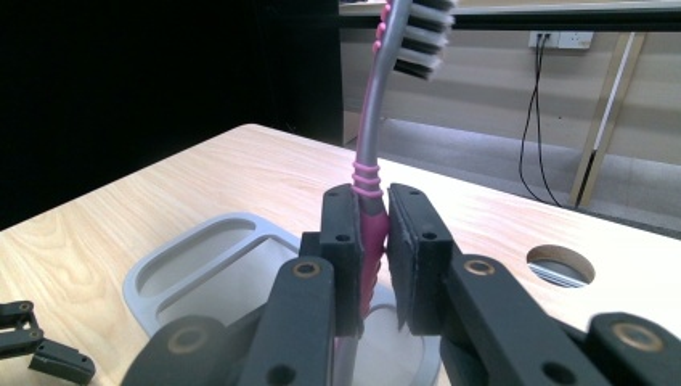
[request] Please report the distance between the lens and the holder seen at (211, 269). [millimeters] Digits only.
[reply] 173
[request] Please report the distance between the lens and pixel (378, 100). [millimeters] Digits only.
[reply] 96
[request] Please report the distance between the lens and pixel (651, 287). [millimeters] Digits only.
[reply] 265
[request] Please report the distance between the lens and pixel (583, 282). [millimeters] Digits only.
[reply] 289
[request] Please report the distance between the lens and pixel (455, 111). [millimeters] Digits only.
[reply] 1507
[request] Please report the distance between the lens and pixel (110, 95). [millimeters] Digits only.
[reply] 901
